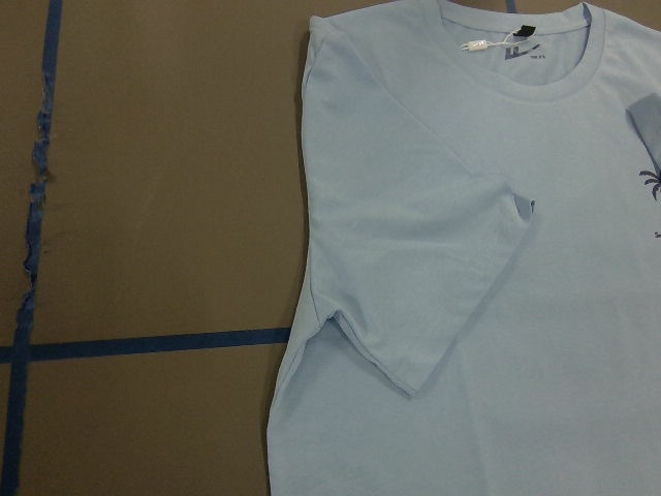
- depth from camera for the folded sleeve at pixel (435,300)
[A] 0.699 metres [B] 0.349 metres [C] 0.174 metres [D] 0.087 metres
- B
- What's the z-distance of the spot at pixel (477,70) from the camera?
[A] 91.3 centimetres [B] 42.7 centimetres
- B
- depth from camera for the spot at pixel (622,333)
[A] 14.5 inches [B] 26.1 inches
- A
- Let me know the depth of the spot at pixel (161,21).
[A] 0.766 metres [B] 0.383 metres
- B
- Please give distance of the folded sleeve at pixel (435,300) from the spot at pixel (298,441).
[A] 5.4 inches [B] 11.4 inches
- A
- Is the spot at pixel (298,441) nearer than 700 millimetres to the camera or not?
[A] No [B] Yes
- B
